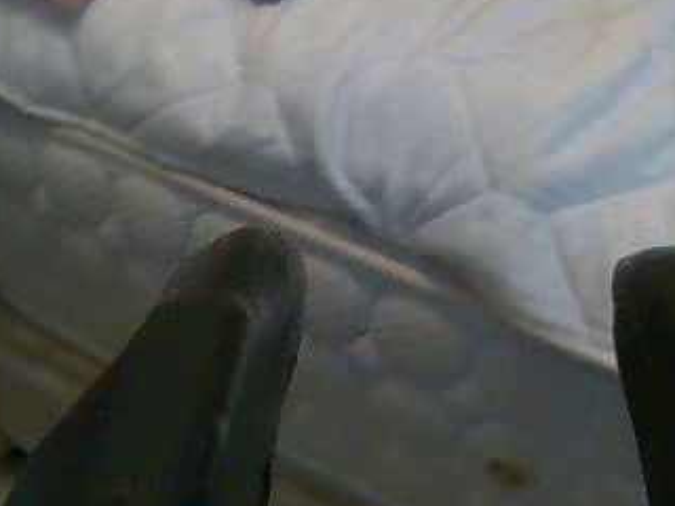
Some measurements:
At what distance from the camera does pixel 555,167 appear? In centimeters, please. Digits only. 43.4
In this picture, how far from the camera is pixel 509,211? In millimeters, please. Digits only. 434
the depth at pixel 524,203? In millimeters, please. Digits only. 432
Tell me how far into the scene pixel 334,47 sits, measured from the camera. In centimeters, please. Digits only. 51.4
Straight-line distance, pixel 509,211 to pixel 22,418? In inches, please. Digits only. 24.6
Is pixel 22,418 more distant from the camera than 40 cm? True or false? true
